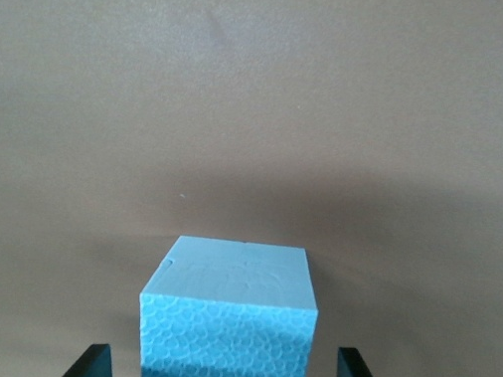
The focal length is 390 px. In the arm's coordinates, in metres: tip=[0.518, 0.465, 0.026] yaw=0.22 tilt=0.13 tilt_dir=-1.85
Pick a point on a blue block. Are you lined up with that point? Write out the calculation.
Blue block: pixel (229, 353)
Going straight down, the gripper lands at: (227, 354)
Gap right in the picture: about 0.004 m
Gap up in the picture: about 0.025 m
Picture right, in the arm's axes = (cos(yaw), sin(yaw)) = (cos(0.22), sin(0.22)) = (0.976, 0.218)
Picture up, in the arm's axes = (-sin(yaw), cos(yaw)) = (-0.218, 0.976)
Move = gap right * picture right + gap up * picture up = 0.004 * (0.976, 0.218) + 0.025 * (-0.218, 0.976) = (-0.002, 0.025) m
Goal = tip + move = (0.518, 0.465) + (-0.002, 0.025) = (0.516, 0.490) m
Distance to move = sqrt((-0.002)^2 + 0.025^2) = 0.025 m
Lined up (within 0.02 m)? 0.025 >= 0.02, so no
